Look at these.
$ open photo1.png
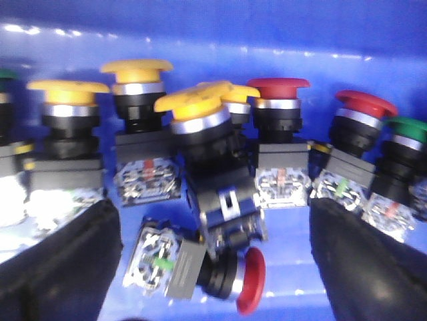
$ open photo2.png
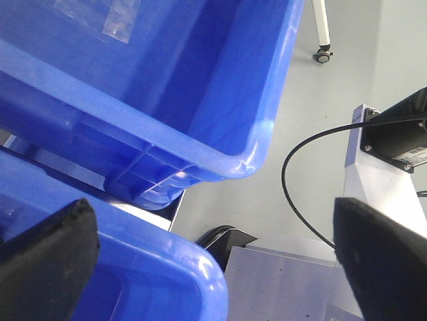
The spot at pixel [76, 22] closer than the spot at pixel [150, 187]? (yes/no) No
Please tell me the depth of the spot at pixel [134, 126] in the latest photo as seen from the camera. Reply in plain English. Estimated at 18.0 cm.
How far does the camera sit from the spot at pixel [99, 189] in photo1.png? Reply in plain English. Roughly 16.9 cm.
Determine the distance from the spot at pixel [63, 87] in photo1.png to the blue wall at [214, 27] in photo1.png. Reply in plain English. About 9.4 cm.
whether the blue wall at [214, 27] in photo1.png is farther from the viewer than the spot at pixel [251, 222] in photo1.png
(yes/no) Yes
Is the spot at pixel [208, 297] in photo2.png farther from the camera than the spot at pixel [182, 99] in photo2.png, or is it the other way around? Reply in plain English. That would be the spot at pixel [182, 99] in photo2.png.
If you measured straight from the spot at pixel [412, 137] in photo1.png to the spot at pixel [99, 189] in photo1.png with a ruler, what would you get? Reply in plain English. Close to 19.0 cm.
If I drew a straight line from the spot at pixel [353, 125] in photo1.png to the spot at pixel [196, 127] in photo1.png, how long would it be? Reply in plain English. Just about 11.0 cm.
